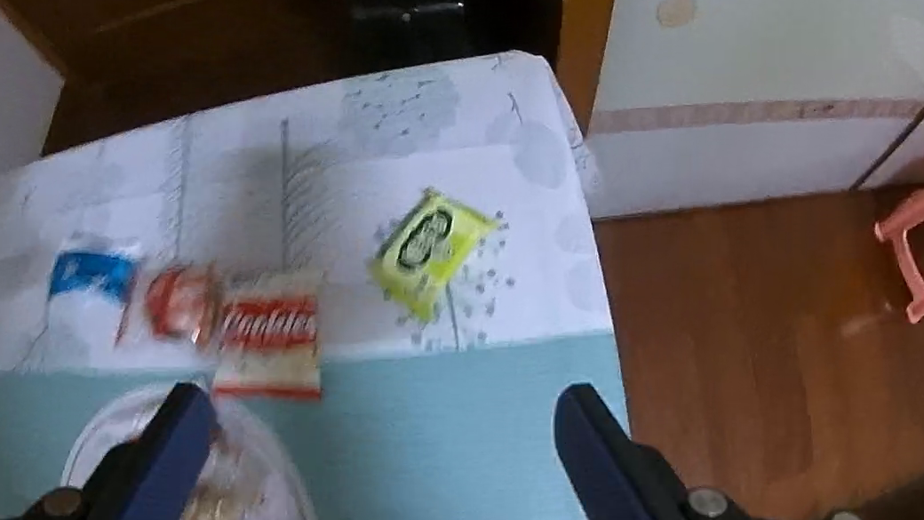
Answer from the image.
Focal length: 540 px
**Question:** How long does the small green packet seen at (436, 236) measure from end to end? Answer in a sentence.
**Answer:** It comes to about 6.9 cm.

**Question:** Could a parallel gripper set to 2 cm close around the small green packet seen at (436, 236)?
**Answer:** No.

